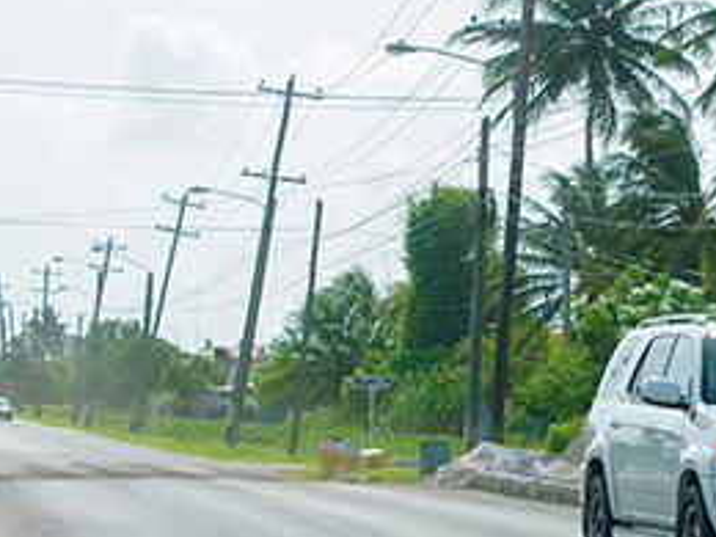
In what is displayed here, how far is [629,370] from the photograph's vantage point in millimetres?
14856

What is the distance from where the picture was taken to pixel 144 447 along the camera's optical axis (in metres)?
67.5

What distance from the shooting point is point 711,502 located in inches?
470

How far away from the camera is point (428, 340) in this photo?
7682cm

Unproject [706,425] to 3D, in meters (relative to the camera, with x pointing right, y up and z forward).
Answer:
(2.25, -1.02, 12.40)

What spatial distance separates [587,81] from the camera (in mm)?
55185

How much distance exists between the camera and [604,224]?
192 ft

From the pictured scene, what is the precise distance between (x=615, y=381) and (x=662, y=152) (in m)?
42.4

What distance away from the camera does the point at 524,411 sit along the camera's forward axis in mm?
52453

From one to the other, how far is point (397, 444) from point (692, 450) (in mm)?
52339

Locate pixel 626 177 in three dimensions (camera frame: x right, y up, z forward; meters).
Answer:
(8.02, 2.73, 57.71)

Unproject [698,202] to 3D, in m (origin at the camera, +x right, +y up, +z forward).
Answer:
(10.00, 1.96, 56.59)

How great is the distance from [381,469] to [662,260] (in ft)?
49.1

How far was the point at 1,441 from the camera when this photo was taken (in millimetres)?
71213

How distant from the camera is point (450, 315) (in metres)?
76.4

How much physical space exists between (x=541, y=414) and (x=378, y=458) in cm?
878
